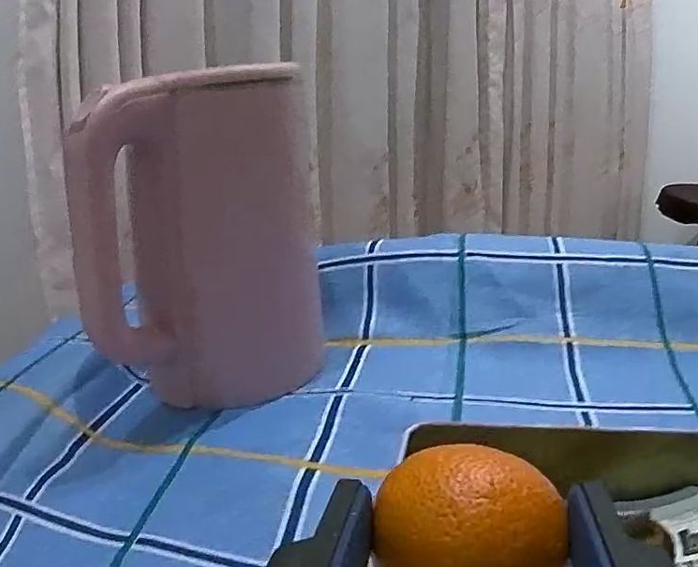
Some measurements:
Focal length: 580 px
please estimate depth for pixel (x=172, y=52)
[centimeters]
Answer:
91.4 cm
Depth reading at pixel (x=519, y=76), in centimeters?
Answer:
163.0 cm
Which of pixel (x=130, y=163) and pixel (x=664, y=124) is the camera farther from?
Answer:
pixel (x=664, y=124)
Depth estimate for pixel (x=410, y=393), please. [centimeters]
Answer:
36.7 cm
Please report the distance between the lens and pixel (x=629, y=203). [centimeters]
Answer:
232.5 cm
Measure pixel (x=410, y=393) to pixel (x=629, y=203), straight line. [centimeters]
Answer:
233.2 cm
